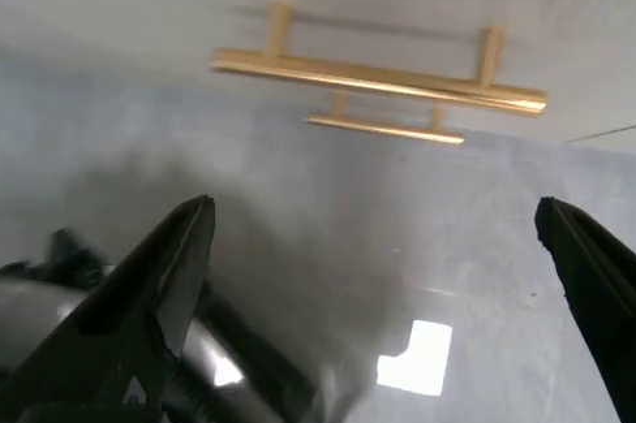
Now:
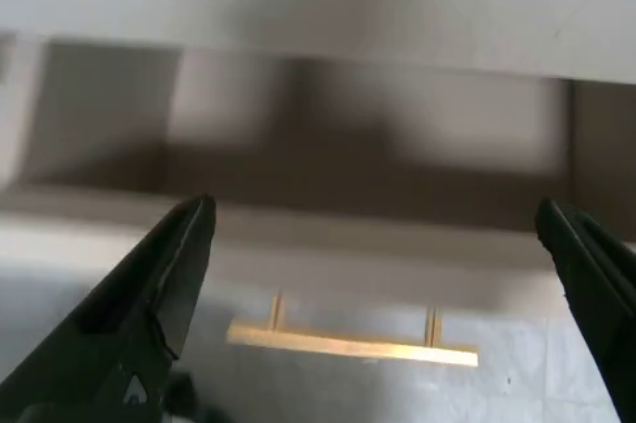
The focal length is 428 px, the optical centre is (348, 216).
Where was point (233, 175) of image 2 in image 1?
hidden
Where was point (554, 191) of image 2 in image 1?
out of view
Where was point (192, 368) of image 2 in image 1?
hidden
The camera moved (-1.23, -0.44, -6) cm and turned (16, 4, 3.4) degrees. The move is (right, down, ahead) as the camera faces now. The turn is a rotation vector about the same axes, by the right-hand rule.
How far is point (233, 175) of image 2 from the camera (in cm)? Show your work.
In image 1: hidden, so can't triangulate
Depth ≈ 35.8 cm
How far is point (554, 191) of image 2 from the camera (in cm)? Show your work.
In image 1: out of view, so can't triangulate
Depth ≈ 35.4 cm
